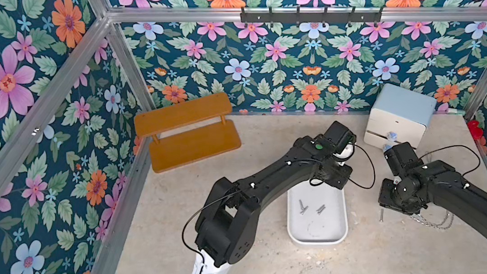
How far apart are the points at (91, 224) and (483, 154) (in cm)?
126.4
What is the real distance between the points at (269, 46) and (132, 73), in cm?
46.2
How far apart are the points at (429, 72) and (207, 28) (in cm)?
74.5
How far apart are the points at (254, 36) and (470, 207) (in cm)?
76.7
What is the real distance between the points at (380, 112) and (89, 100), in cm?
84.1
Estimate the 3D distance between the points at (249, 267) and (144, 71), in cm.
73.4
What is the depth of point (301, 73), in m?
1.135
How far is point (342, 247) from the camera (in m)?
0.905
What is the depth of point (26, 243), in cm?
70.9
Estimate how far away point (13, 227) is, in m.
0.670
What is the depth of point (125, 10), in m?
0.954
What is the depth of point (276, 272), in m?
0.867
